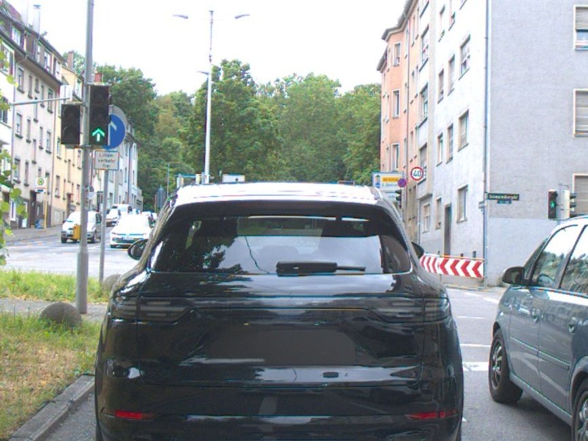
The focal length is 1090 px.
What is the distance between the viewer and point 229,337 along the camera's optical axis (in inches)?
206

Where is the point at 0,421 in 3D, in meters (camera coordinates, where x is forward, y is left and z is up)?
(6.90, 1.85, -1.21)

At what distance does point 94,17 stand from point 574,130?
24.0m

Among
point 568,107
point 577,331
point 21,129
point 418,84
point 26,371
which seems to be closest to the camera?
point 577,331

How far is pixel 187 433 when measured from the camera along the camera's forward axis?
209 inches

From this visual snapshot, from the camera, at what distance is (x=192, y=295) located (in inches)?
204

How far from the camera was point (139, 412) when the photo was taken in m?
5.23

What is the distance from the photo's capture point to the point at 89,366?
32.0ft

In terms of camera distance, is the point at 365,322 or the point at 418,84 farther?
the point at 418,84

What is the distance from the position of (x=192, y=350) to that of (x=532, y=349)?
3815mm

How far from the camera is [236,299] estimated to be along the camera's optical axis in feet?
17.2

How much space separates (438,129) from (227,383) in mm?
44416

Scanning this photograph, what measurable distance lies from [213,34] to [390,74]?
20.7m

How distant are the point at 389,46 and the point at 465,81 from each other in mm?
25259

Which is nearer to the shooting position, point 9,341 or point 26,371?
point 26,371

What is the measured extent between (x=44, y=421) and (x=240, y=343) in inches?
121

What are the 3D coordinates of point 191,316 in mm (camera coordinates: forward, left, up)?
(5243, 489, -440)

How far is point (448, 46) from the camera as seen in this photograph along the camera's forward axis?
4638cm

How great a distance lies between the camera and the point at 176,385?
518 centimetres

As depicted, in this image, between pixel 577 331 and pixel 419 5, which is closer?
pixel 577 331

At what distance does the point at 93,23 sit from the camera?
15.5m

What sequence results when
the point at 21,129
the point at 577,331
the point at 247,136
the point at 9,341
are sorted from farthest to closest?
the point at 21,129 > the point at 247,136 > the point at 9,341 > the point at 577,331

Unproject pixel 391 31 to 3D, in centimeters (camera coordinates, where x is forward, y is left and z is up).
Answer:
(6533, -583, 1079)
